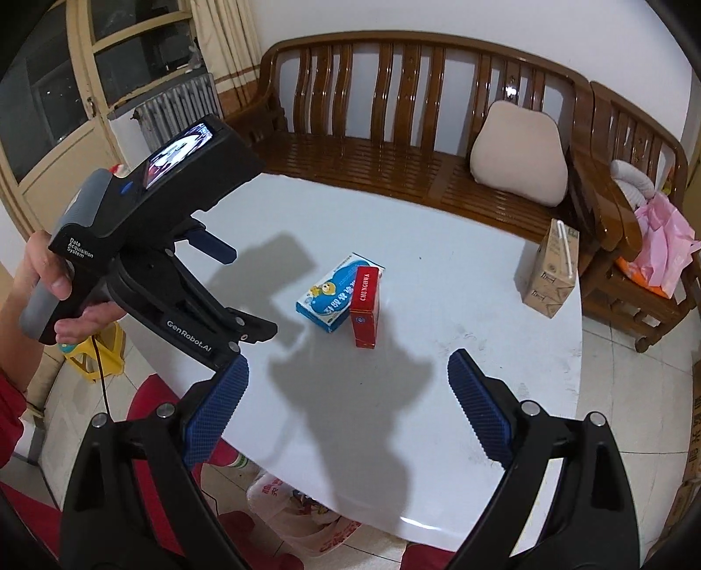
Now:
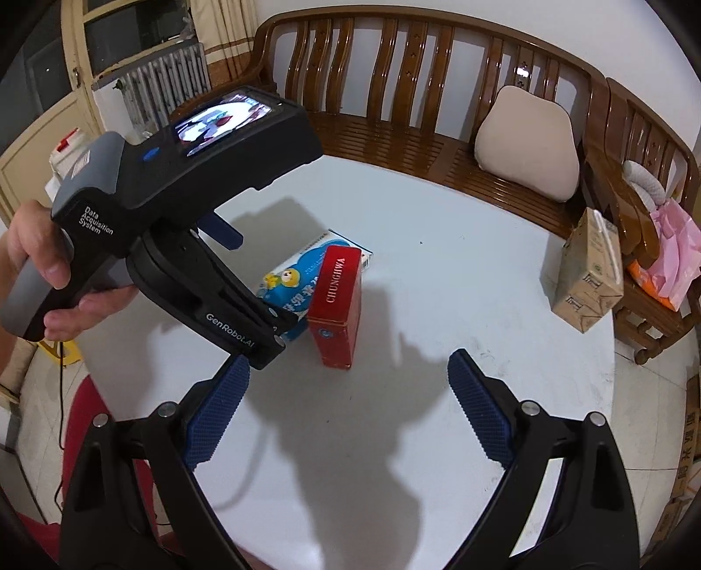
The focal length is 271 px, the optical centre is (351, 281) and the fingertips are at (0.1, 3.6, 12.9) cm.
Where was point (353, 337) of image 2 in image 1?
[375, 326]
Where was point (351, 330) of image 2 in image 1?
[375, 319]
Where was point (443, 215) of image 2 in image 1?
[436, 235]
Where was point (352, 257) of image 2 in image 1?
[373, 272]
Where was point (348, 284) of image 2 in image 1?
[372, 288]
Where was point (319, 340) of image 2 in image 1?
[355, 325]
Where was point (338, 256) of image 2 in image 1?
[365, 273]
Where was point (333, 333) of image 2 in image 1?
[365, 319]
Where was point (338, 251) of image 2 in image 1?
[365, 270]
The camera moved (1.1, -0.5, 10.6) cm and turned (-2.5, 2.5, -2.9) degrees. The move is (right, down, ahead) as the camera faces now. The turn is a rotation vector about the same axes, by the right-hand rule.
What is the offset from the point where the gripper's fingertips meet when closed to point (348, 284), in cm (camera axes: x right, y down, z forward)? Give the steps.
Match in image 1: (372, 288)
Lens distortion: too large to triangulate
Estimated depth ~ 15.6 cm
Right of the camera = (x - centre x) * depth / focal length = (348 - 351) * 15.6 / 271 = -0.2 cm
Down from the camera = (y - centre y) * depth / focal length = (284 - 281) * 15.6 / 271 = 0.2 cm
Offset = (right, down, depth) - fingertips = (-0.2, 0.2, 15.6) - (0.1, 3.6, 12.9) = (-0.3, -3.4, 2.7) cm
Is that point where the fingertips would close? no
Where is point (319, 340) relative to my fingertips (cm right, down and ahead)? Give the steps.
Match in image 1: (355, 325)
Lens distortion: small
Corrected for the turn = (355, 325) rotated by (2.5, -2.5, 2.9) degrees = (341, 313)
Shift in y = 313 - 340 = -27 px
Pixels from centre = 313 - 281 = 32 px
Depth = (focal length * move down - pixels from centre * move ahead) / shift = (271 * (-0.5) - 32 * 10.6) / (-27) = (-135.5 - 339.2) / (-27) = -474.7 / (-27) = 17.6 cm
Right of the camera = (x - centre x) * depth / focal length = (319 - 351) * 17.6 / 271 = -2.1 cm
Down from the camera = (y - centre y) * depth / focal length = (340 - 281) * 17.6 / 271 = 3.8 cm
Offset = (right, down, depth) - fingertips = (-2.1, 3.8, 17.6) - (0.1, 3.6, 12.9) = (-2.2, 0.2, 4.7) cm
Is that point where the fingertips would close? no
